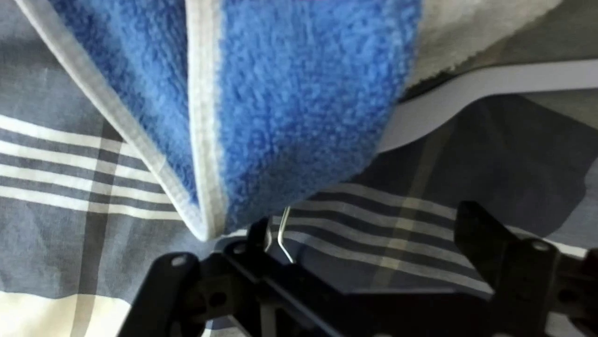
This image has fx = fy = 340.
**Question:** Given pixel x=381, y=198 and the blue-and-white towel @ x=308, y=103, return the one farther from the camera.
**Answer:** Pixel x=381, y=198 is the more distant one.

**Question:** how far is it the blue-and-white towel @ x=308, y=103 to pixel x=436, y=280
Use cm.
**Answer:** Best guess: 14cm.

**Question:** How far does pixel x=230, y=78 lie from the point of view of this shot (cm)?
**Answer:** 9cm, roughly.

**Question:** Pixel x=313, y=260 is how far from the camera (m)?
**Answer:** That's 0.18m.

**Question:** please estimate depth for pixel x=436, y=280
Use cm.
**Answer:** Roughly 18cm.

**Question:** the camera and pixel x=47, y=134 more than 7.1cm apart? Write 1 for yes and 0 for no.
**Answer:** 1

